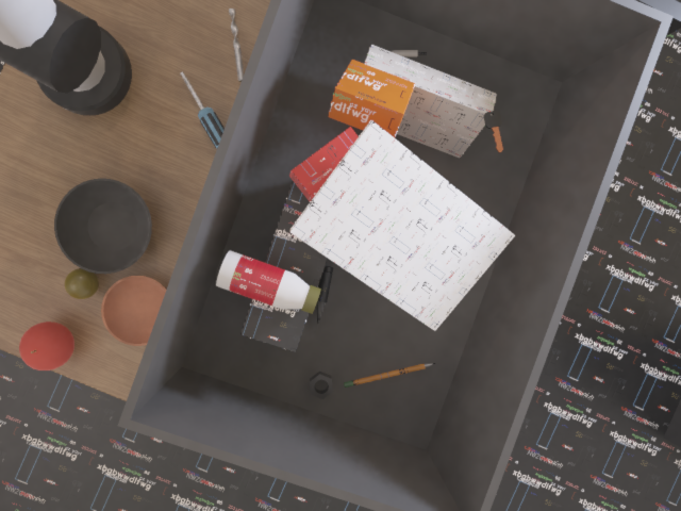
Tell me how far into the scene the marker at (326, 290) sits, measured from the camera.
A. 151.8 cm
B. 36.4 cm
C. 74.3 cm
C.

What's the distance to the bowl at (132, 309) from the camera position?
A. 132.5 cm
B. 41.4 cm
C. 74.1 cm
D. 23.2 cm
C.

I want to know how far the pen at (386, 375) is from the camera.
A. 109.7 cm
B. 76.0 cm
B.

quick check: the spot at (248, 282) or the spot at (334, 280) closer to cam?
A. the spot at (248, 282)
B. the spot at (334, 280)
A.

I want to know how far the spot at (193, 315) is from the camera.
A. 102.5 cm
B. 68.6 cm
B.

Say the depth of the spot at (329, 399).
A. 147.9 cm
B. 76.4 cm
B.

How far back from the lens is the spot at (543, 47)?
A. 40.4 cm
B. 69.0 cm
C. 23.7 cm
B.

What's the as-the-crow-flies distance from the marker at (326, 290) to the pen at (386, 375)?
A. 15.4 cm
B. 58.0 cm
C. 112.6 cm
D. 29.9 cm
A.

